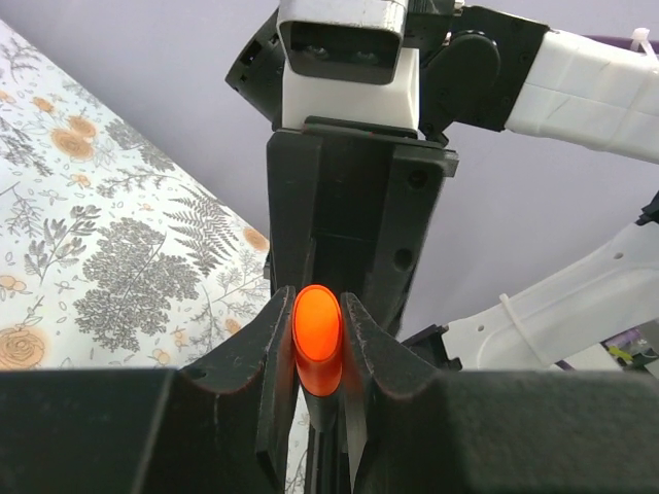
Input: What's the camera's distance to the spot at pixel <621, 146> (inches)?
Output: 9.7 in
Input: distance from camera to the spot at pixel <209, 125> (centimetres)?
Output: 55.0 cm
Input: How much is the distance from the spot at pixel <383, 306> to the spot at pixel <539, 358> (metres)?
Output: 0.241 m
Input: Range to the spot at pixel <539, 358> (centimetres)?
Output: 33.6 cm
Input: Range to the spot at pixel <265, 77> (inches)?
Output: 8.9 in
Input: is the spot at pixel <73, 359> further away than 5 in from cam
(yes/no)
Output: yes
